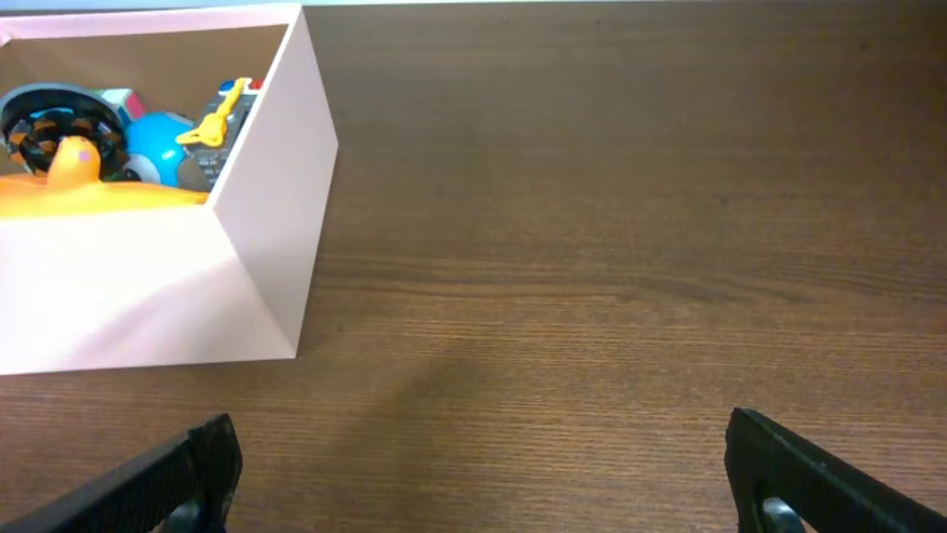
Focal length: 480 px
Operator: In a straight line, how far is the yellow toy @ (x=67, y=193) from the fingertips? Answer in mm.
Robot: 252
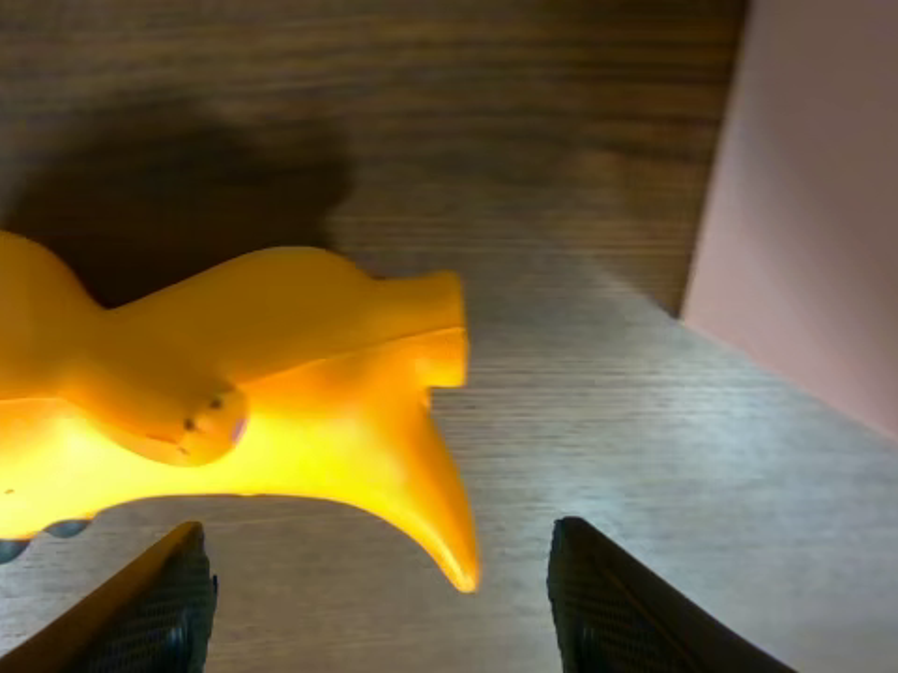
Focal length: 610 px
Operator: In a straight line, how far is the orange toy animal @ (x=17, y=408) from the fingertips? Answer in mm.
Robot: 70
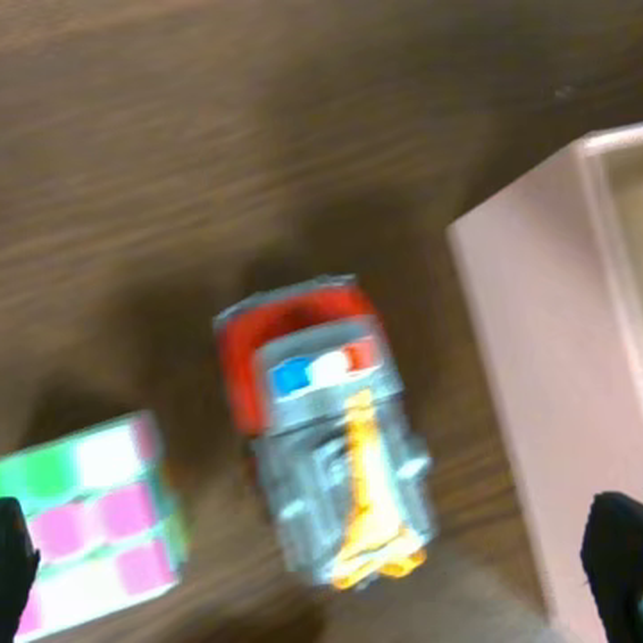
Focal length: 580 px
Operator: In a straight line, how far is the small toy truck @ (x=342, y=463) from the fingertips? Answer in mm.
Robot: 84
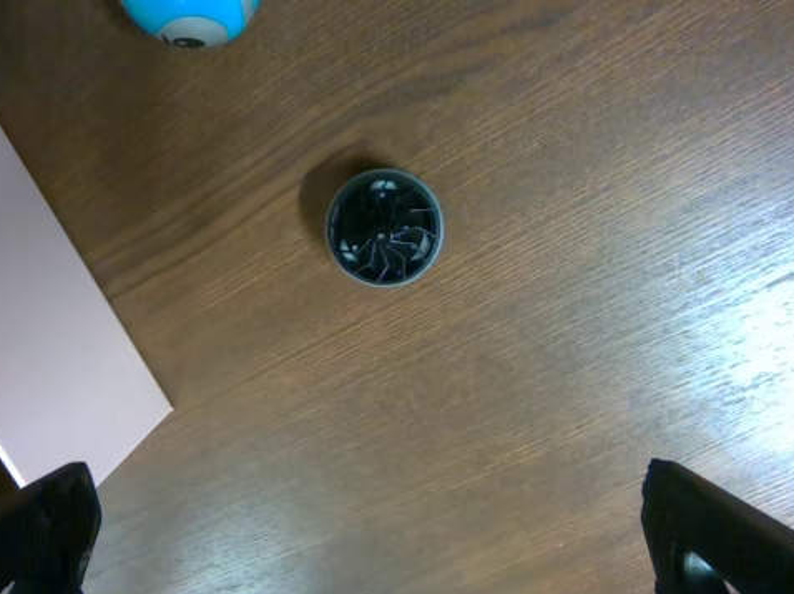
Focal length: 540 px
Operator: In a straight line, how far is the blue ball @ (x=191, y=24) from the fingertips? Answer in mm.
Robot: 187
